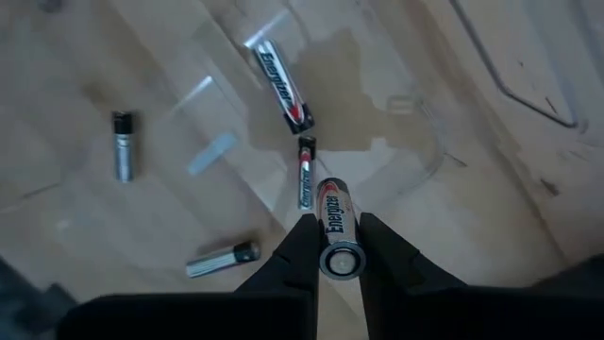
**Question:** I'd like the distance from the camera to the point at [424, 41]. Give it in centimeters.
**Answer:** 16.1 centimeters

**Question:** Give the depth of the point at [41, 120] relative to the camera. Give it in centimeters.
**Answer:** 19.3 centimeters

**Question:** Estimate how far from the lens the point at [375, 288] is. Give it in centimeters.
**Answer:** 7.9 centimeters

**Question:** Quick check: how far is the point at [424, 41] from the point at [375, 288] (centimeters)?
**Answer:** 13.6 centimeters

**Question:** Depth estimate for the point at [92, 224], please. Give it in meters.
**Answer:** 0.214 meters

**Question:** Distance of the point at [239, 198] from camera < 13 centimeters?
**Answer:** nope

